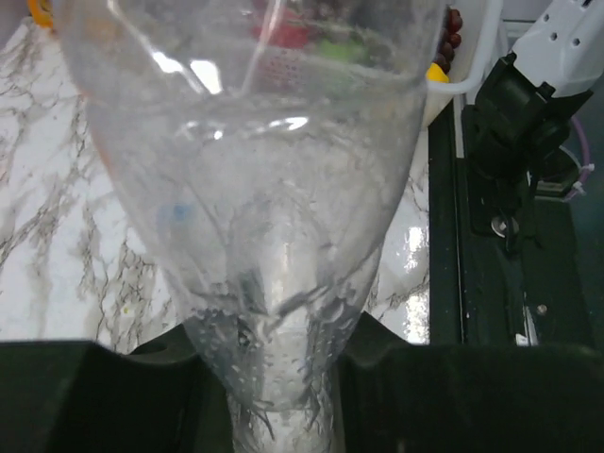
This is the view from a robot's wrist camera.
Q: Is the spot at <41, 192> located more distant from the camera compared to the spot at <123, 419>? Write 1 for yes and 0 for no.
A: 1
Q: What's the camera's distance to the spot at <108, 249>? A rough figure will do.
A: Around 434 millimetres
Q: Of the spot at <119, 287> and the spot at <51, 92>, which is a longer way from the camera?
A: The spot at <51, 92>
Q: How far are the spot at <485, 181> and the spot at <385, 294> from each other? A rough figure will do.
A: Around 195 millimetres
